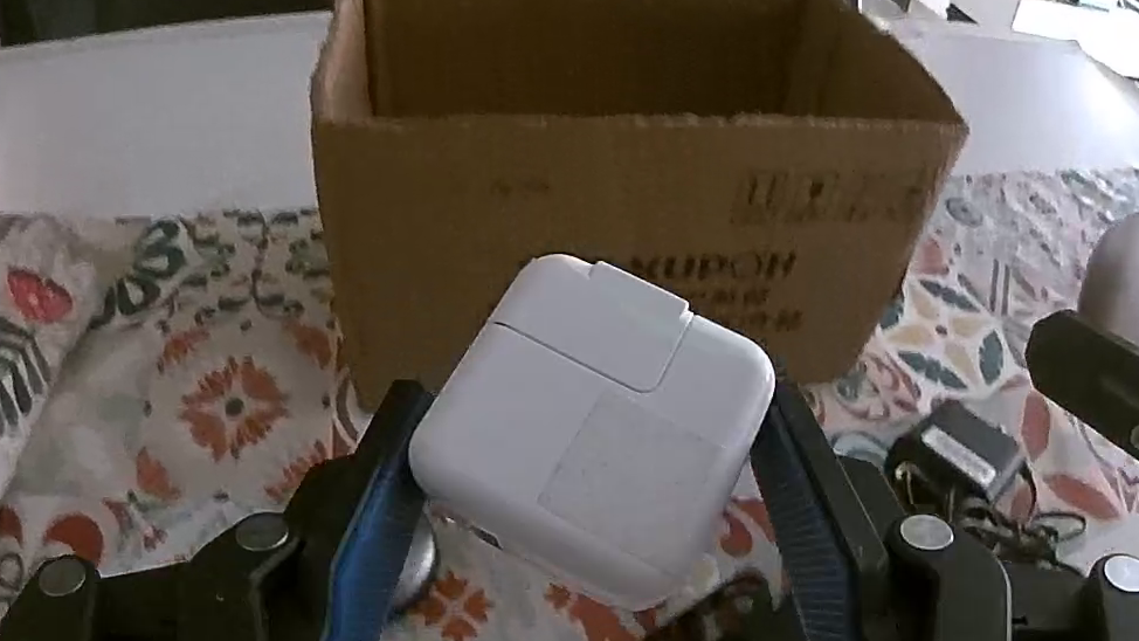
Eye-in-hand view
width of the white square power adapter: 43 mm
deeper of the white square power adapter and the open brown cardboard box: the open brown cardboard box
